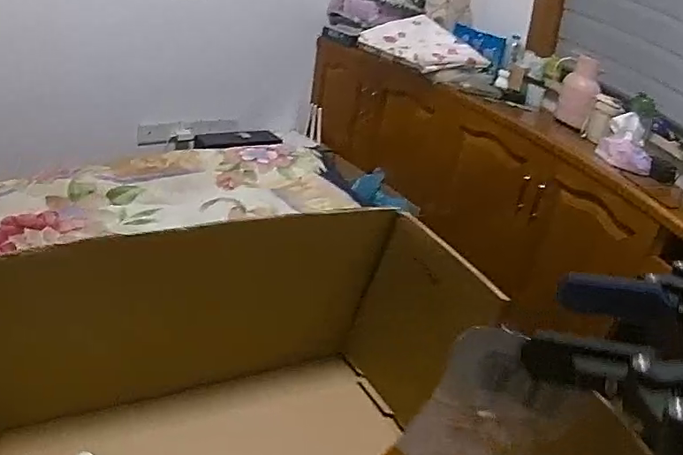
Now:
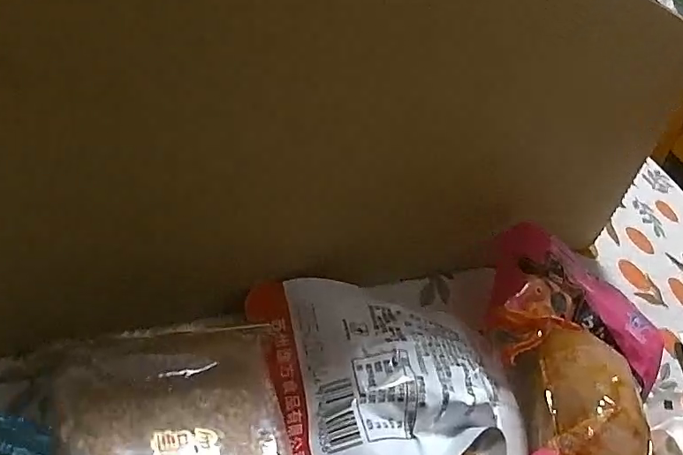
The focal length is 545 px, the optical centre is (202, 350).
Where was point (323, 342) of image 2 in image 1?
out of view
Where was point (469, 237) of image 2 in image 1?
out of view
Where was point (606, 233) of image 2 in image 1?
out of view
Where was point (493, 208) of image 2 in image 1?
out of view
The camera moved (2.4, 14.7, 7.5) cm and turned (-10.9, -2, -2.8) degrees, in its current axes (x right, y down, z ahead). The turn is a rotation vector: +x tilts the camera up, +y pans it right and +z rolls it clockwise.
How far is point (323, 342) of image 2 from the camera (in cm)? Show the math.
Same point in image 1: out of view, so can't triangulate
Depth by eye ≈ 14.1 cm
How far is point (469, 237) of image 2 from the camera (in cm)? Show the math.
Same point in image 1: out of view, so can't triangulate
Depth by eye ≈ 16.8 cm
